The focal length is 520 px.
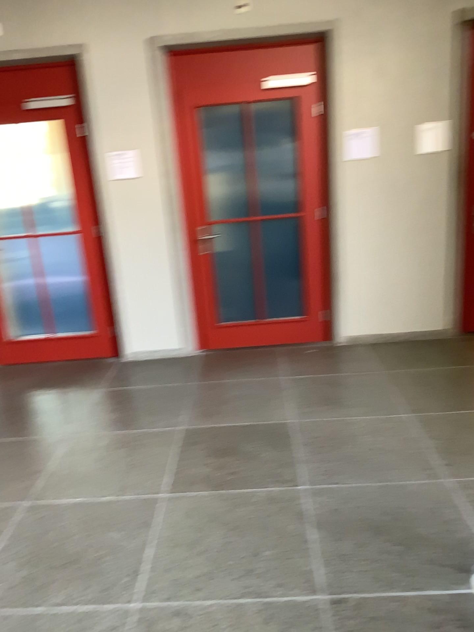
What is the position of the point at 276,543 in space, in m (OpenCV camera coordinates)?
(0.16, 0.97, 2.20)

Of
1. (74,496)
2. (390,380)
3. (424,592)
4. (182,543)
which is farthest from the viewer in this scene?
(390,380)

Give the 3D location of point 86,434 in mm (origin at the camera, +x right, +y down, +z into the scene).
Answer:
(-943, 749, 3244)

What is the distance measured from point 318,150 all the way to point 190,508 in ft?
9.45

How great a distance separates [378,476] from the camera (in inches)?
102

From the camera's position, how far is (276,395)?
3604 millimetres

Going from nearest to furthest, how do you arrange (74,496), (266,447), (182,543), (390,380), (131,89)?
(182,543) < (74,496) < (266,447) < (390,380) < (131,89)

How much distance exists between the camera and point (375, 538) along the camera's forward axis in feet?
7.19

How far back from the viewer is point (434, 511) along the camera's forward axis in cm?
234

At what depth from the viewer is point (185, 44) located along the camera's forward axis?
151 inches

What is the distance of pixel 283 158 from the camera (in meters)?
4.15

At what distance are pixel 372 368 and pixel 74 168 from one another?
2.81 metres

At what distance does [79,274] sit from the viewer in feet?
14.9

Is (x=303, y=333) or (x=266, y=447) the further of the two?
(x=303, y=333)

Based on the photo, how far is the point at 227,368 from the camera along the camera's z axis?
415 centimetres

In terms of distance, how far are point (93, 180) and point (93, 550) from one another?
2.88 metres

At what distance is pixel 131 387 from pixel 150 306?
79 cm

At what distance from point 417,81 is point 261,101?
46.1 inches

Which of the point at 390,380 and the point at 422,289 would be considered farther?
the point at 422,289

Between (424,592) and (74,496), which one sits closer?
(424,592)

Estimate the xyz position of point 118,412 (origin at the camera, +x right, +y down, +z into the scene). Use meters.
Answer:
(-0.81, 0.66, 3.52)

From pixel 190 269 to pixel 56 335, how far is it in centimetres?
138

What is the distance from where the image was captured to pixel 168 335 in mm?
4492
